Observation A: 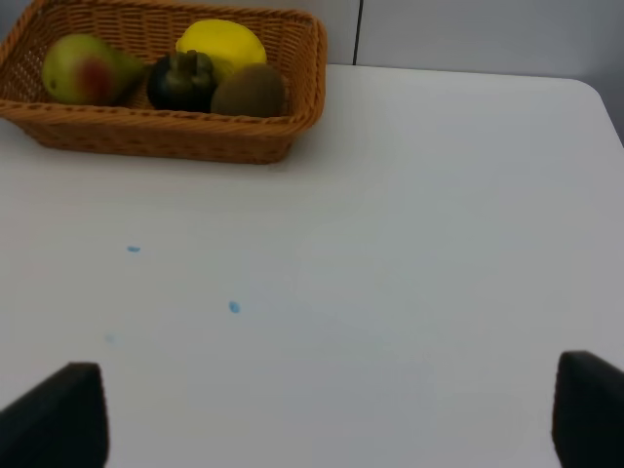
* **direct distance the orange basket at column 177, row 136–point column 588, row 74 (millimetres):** 503
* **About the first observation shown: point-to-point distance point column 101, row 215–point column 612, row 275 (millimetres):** 454
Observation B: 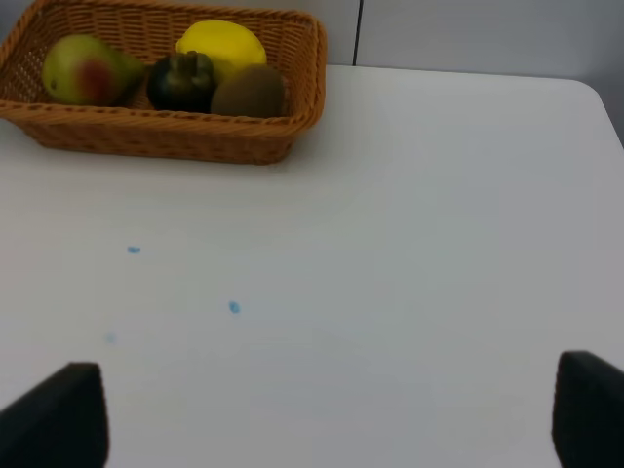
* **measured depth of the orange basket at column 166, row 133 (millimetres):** 535
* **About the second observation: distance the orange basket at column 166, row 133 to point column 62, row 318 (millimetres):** 186
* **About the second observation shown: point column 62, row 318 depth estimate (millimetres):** 457
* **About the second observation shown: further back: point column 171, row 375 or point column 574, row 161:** point column 574, row 161
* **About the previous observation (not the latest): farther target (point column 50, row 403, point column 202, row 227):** point column 202, row 227
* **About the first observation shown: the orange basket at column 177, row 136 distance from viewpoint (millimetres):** 543
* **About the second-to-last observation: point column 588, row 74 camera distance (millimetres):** 717
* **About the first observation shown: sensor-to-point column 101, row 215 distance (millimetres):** 534
